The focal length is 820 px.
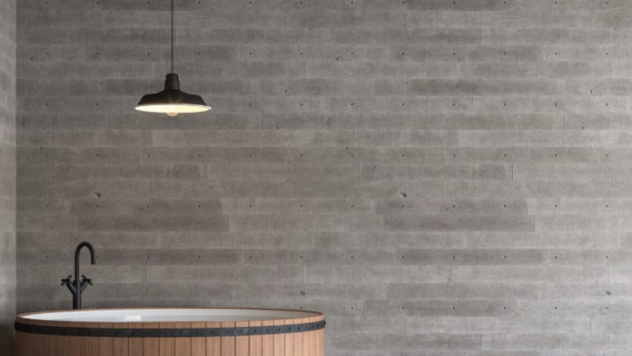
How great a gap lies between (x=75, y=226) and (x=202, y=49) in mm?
1637

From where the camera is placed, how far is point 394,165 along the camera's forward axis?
6160 millimetres

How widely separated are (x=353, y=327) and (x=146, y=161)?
1.99 m

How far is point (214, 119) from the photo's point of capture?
6203mm

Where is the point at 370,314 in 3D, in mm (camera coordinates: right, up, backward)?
(403, -1019, -6083)

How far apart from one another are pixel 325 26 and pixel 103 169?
1.99m

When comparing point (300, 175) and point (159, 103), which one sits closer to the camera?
point (159, 103)

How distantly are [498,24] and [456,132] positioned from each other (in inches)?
34.4

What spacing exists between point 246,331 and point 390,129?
85.1 inches

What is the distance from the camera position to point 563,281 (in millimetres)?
6072

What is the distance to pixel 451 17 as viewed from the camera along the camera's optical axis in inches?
245

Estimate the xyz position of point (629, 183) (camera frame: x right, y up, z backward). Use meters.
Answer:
(2.34, -0.04, -6.09)

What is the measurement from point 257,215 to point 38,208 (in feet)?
5.38

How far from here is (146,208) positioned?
6176 mm

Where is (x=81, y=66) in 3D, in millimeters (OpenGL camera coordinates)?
(-1765, 835, -6236)

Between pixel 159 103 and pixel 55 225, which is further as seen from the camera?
pixel 55 225

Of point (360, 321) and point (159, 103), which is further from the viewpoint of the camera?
point (360, 321)

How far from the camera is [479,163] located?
20.2ft

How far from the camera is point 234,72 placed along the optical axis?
6234mm

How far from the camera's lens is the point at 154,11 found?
626cm

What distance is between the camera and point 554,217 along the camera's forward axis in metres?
6.10
